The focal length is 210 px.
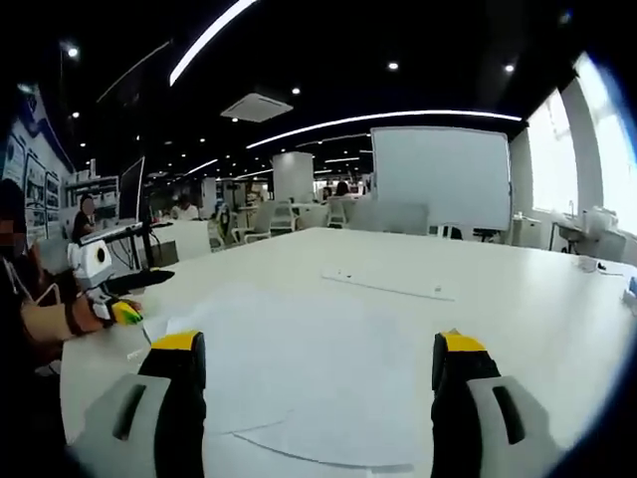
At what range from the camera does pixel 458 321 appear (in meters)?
0.256

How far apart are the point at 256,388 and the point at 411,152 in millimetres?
1289

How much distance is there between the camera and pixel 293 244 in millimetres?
816

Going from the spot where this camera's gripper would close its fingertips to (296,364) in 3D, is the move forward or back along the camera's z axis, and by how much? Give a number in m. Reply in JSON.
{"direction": "forward", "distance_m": 0.079}

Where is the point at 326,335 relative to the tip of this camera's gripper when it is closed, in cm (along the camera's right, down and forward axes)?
(-0.1, 7.1, 13.7)

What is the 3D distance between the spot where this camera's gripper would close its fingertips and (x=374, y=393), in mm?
106

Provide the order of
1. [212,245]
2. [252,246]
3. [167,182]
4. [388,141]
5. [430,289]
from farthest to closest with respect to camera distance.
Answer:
[167,182] > [212,245] > [388,141] > [252,246] > [430,289]

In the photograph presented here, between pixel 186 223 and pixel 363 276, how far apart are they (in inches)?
77.61

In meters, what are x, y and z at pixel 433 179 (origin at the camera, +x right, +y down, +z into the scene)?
(0.671, -0.367, 1.061)

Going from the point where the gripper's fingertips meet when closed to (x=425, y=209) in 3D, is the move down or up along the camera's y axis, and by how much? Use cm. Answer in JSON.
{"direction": "up", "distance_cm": 22.0}

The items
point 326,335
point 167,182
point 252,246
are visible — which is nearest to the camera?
point 326,335

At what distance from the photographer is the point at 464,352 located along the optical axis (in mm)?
71

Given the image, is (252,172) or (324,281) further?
(252,172)

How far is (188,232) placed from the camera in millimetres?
1780

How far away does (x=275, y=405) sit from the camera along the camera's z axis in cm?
14.8

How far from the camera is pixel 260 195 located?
5.057 m

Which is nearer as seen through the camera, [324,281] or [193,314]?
[193,314]

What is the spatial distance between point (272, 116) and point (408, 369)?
3926mm

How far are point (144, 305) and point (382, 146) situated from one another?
1.321 m

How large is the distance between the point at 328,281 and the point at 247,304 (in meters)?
0.183

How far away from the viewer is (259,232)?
2.418 meters

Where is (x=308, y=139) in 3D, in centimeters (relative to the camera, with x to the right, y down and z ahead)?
(-27.9, -257.7, 483.1)

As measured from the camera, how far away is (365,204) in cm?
117.8

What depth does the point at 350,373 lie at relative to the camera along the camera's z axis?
0.191 metres

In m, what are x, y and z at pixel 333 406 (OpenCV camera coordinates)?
(0.014, 0.150, 0.148)

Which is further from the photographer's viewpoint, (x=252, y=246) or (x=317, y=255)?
(x=252, y=246)

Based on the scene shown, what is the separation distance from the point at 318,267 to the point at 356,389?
0.387m
